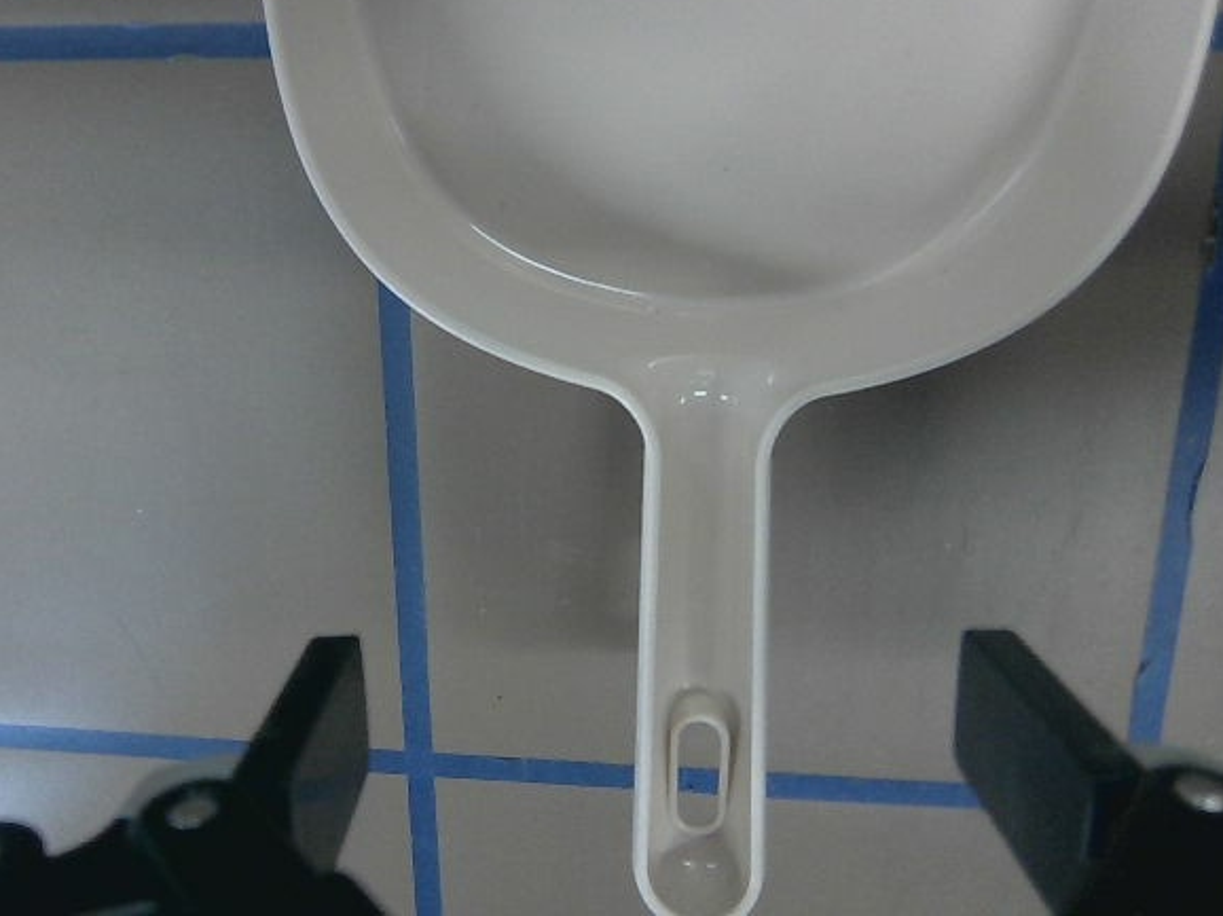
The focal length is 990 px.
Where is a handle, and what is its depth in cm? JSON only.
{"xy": [709, 434], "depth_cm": 25.5}
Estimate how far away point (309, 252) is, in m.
0.312
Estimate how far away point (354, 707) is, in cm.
13.8
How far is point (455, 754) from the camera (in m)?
0.352
